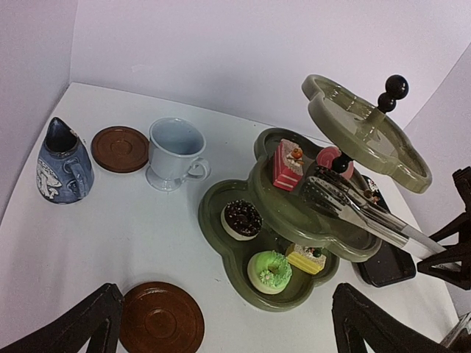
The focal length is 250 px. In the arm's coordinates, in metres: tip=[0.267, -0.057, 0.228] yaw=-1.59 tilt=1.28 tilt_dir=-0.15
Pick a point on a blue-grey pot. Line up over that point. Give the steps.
Blue-grey pot: pixel (65, 164)
Where the gripper would land: (151, 344)
Offset right in the image ≈ -0.160 m
Offset up in the image ≈ 0.175 m
Image right, in the arm's axes = (cos(yaw), sin(yaw)) = (cos(-1.59), sin(-1.59)) = (-0.019, -1.000)
Image up, in the arm's axes = (-sin(yaw), cos(yaw)) = (1.000, -0.019)
Move = offset right · image right + offset up · image up = -0.160 · (-0.019, -1.000) + 0.175 · (1.000, -0.019) = (0.178, 0.157) m
Goal = tip + move = (0.267, -0.057) + (0.178, 0.157) = (0.445, 0.100) m
Length of the move = √(0.178² + 0.157²) = 0.237 m
Lined up before moving (within 0.02 m)? 0.237 ≥ 0.02, so no
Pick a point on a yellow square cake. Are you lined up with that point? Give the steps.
Yellow square cake: pixel (307, 257)
Where the gripper would land: (151, 344)
Offset right in the image ≈ 0.222 m
Offset up in the image ≈ 0.147 m
Image right, in the arm's axes = (cos(yaw), sin(yaw)) = (cos(-1.59), sin(-1.59)) = (-0.019, -1.000)
Image up, in the arm's axes = (-sin(yaw), cos(yaw)) = (1.000, -0.019)
Move = offset right · image right + offset up · image up = 0.222 · (-0.019, -1.000) + 0.147 · (1.000, -0.019) = (0.143, -0.225) m
Goal = tip + move = (0.267, -0.057) + (0.143, -0.225) = (0.410, -0.282) m
Length of the move = √(0.143² + (-0.225)²) = 0.267 m
Lined up (within 0.02 m)? 0.267 ≥ 0.02, so no
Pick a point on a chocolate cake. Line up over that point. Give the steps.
Chocolate cake: pixel (242, 218)
Where the gripper would land: (151, 344)
Offset right in the image ≈ 0.109 m
Offset up in the image ≈ 0.203 m
Image right, in the arm's axes = (cos(yaw), sin(yaw)) = (cos(-1.59), sin(-1.59)) = (-0.019, -1.000)
Image up, in the arm's axes = (-sin(yaw), cos(yaw)) = (1.000, -0.019)
Move = offset right · image right + offset up · image up = 0.109 · (-0.019, -1.000) + 0.203 · (1.000, -0.019) = (0.201, -0.113) m
Goal = tip + move = (0.267, -0.057) + (0.201, -0.113) = (0.468, -0.170) m
Length of the move = √(0.201² + (-0.113)²) = 0.231 m
Lined up before moving (within 0.02 m)? 0.231 ≥ 0.02, so no
